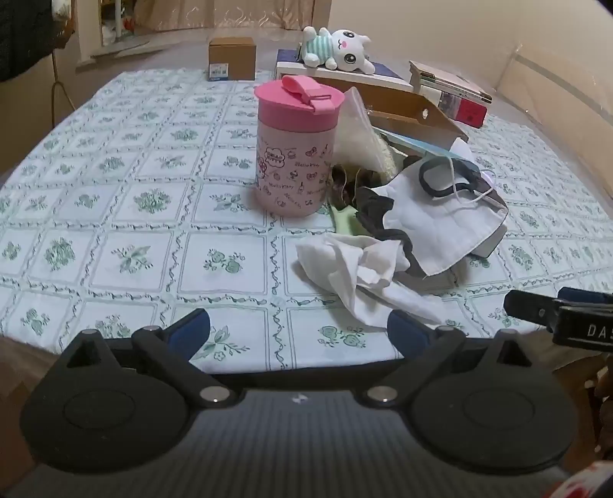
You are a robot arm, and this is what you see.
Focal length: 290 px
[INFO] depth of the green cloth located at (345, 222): 31.5 cm.
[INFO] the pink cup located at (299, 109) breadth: 7.8 cm.
